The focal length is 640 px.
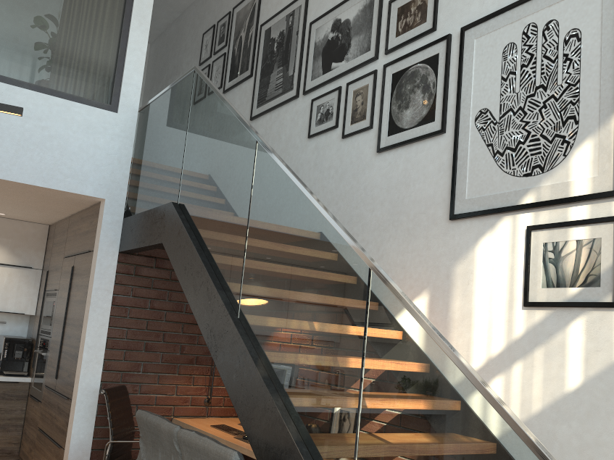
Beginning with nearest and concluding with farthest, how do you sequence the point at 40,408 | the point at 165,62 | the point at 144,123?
1. the point at 144,123
2. the point at 40,408
3. the point at 165,62

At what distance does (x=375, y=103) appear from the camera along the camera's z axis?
4.56 meters

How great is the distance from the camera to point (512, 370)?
3.18 meters

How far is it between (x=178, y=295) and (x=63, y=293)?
3.91 ft

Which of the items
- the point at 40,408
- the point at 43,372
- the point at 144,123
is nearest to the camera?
the point at 144,123

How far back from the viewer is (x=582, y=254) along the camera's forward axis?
294cm

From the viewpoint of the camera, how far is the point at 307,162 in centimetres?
521

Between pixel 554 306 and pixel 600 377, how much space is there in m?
0.38

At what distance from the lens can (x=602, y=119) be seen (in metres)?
2.97

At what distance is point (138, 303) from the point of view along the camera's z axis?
510 centimetres

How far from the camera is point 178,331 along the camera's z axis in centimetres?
526

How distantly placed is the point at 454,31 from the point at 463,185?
1.02 meters

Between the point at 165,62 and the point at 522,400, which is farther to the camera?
the point at 165,62

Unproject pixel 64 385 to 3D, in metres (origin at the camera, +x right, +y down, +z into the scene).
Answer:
(-1.93, 1.24, 5.14)

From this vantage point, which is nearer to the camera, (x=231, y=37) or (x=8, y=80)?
(x=8, y=80)

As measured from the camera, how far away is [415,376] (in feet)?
6.90

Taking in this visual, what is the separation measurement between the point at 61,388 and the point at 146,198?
1.75 m

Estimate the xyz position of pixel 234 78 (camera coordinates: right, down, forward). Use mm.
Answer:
(-754, -1578, 6734)

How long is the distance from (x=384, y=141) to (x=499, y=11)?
1113mm

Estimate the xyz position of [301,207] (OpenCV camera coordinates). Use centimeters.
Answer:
(-2, -10, 289)

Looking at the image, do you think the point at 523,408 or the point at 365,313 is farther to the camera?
the point at 523,408

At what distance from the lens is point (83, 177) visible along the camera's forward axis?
16.3ft

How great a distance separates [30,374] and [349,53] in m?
4.35
